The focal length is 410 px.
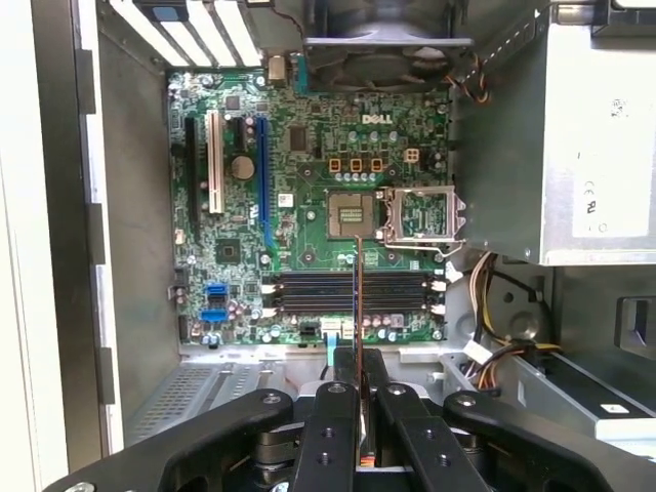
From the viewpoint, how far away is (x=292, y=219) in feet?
1.188

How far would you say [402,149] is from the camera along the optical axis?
357 mm

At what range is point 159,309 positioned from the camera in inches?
13.20

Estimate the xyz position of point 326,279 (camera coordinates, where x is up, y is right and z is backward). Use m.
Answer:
(-0.025, -0.002, -0.364)

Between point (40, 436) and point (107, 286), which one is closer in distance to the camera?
point (107, 286)

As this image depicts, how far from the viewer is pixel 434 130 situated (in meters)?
0.357

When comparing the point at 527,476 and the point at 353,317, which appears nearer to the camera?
the point at 527,476

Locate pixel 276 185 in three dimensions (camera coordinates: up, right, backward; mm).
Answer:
(58, -47, -359)

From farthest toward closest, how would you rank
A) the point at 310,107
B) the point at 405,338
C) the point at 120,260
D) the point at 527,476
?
the point at 405,338
the point at 310,107
the point at 120,260
the point at 527,476

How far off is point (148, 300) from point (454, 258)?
10.55 inches

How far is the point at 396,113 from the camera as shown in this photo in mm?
355

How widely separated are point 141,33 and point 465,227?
0.285 m

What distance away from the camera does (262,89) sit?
1.148ft

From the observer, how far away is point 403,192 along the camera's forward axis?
353 millimetres

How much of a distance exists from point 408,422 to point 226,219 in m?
0.295

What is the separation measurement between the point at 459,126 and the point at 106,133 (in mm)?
279

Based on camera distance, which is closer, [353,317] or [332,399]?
[332,399]

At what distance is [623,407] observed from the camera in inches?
9.84

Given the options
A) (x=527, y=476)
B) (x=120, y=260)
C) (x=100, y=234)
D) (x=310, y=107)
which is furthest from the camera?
(x=310, y=107)

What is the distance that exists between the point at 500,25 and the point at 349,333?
0.850ft

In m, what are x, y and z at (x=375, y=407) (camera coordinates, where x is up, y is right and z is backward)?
(-0.045, 0.013, -0.116)

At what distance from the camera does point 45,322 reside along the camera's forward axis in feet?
1.247

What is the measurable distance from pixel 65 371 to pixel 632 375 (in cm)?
35.4
